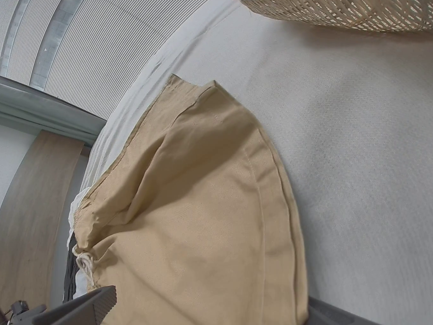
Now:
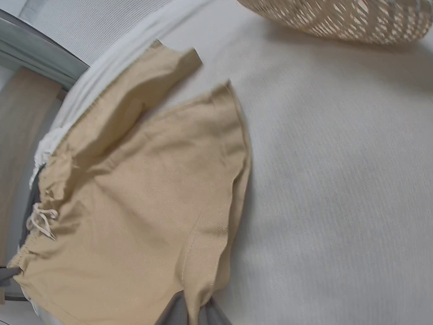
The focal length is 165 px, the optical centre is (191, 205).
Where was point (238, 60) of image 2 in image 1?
[284, 79]
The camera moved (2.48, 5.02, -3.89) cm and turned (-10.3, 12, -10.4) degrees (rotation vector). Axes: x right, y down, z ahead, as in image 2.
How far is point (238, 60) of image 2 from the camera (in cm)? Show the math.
Match in image 1: (284, 79)
Lens distortion: too large to triangulate
Depth: about 14.5 cm
